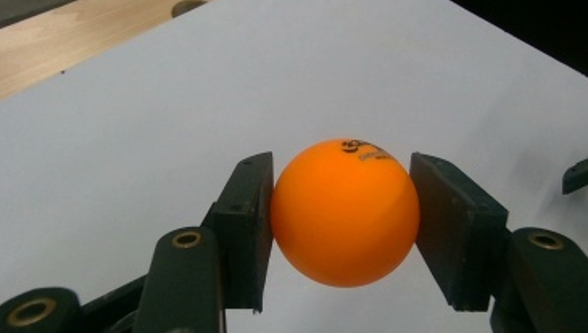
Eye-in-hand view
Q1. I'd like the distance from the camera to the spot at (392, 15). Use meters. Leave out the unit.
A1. 0.399

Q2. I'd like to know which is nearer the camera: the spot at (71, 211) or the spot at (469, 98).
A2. spot at (71, 211)

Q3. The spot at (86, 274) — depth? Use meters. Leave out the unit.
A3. 0.207

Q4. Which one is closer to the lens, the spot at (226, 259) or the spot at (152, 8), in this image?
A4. spot at (226, 259)

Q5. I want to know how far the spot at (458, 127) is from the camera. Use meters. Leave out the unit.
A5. 0.317

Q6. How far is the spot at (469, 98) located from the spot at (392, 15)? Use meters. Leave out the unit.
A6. 0.136

